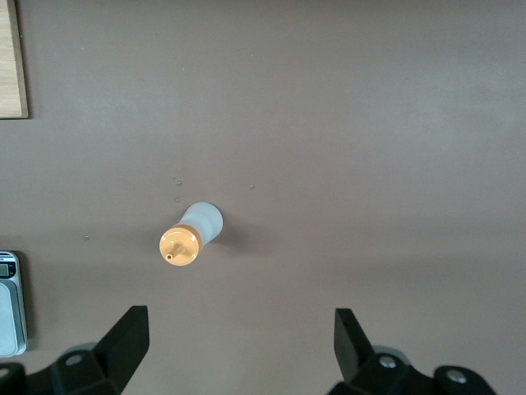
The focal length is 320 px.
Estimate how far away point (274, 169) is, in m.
0.562
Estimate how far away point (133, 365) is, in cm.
13.2
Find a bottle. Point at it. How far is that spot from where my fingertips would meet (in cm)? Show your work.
Where the fingertips would meet: pixel (244, 314), depth: about 16.4 cm
Bottle: pixel (182, 243), depth: about 41.4 cm
Ahead = object depth - fingertip depth = 41.4 - 16.4 = 25.0 cm
Right of the fingertips: about -9.7 cm
Down from the fingertips: about -0.2 cm
Straight-line distance = sqrt(ahead^2 + right^2 + down^2) = sqrt(25.0^2 + (-9.7)^2 + (-0.2)^2) = 26.8 cm
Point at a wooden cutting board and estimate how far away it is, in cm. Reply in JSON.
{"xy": [13, 103], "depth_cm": 54.4}
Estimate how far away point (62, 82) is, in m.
0.550
